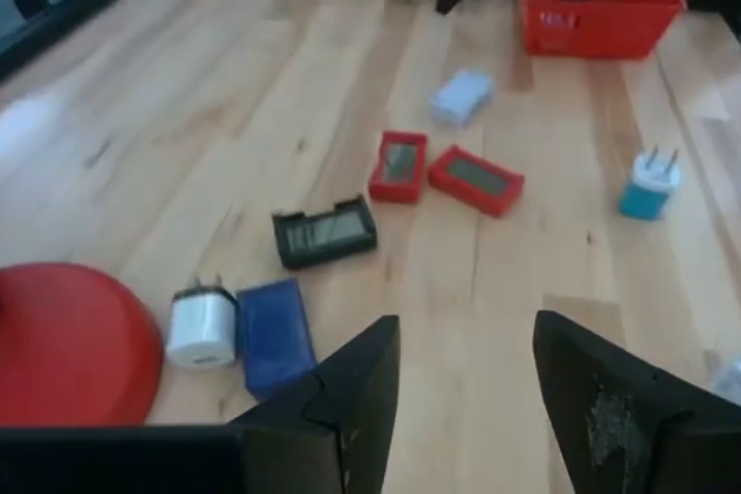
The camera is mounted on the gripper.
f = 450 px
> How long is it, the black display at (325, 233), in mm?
approx. 62mm
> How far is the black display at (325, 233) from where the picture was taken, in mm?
approx. 285mm
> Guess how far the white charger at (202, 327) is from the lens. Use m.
approx. 0.222m
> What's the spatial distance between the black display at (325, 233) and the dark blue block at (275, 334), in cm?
approx. 7.6cm
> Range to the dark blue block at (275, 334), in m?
approx. 0.235m
